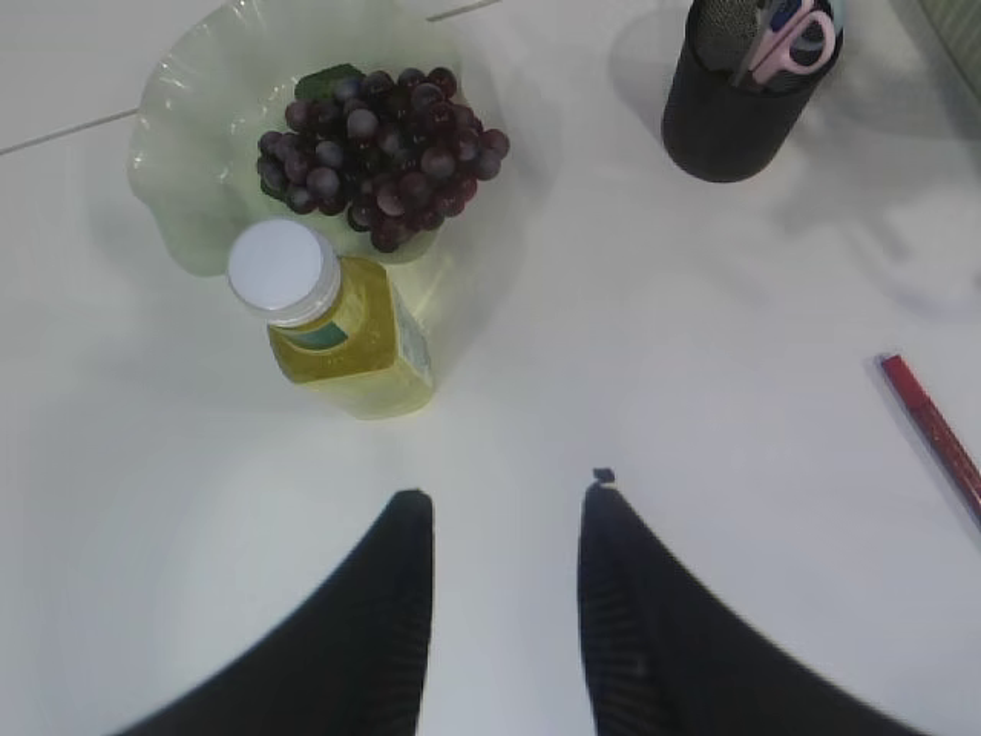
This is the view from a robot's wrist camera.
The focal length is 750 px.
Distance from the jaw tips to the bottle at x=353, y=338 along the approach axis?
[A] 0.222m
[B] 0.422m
A
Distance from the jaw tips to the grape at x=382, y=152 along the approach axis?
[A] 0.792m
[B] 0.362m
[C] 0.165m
B
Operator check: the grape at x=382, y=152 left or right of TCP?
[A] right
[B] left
B
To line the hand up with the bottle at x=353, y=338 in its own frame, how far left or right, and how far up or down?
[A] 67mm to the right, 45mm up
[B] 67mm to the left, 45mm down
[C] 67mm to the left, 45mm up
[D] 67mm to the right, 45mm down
B
